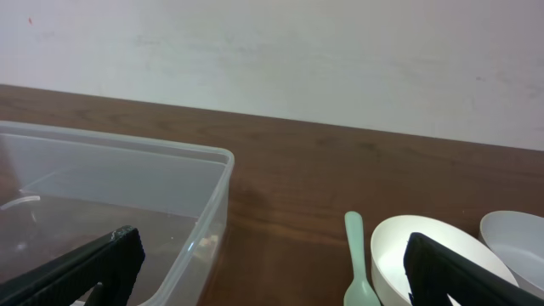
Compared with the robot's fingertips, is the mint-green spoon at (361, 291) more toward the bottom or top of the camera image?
bottom
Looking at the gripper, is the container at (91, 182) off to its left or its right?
left
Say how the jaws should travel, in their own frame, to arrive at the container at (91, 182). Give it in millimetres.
left 222 mm, then down 104 mm, then forward 219 mm
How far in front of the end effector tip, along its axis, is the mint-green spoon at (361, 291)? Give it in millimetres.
109 mm
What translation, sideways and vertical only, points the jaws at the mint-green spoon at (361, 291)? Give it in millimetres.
right 86 mm, then down 157 mm
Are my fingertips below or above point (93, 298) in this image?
above
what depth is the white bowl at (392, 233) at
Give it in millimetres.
287 mm
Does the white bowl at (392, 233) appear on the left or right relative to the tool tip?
right
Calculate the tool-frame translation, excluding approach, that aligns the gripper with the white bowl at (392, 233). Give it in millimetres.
right 127 mm, then down 125 mm
